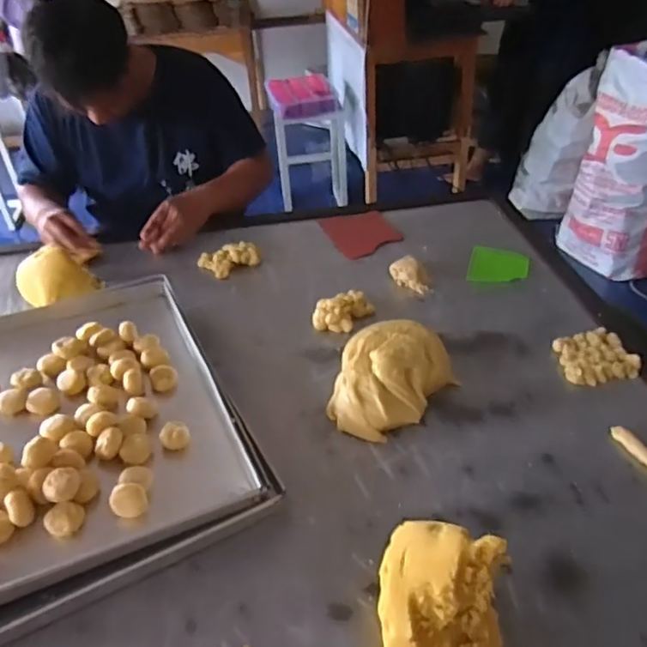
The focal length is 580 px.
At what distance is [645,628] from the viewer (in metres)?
0.588

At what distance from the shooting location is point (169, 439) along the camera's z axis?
751mm

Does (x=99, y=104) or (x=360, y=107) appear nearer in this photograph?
(x=99, y=104)

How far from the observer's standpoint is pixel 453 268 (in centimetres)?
111.3

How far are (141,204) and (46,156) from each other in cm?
25.2

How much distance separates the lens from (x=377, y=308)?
1056 millimetres

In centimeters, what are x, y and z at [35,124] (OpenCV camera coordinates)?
(-66.4, -45.8, 134.3)

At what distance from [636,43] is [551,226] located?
29.85 inches

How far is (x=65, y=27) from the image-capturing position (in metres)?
1.009

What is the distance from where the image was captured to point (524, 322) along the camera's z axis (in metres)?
0.983

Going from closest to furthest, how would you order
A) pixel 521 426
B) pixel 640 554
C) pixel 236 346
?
1. pixel 640 554
2. pixel 521 426
3. pixel 236 346

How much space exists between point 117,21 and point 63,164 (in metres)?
0.452

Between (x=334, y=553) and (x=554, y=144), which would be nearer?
(x=334, y=553)

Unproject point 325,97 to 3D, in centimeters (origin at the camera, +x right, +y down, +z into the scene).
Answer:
(1.0, -100.3, 258.3)

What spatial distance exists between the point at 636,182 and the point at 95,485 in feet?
6.742

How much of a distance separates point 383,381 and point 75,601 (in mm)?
459

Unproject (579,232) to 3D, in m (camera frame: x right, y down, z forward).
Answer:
(1.054, -0.376, 2.395)

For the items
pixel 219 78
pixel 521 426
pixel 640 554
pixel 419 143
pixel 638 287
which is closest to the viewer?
pixel 640 554

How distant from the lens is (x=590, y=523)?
68.3 centimetres

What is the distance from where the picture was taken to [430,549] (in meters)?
0.559

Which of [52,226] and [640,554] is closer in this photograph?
[640,554]

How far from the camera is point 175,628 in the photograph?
2.014 ft

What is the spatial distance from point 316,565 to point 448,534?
16.7cm
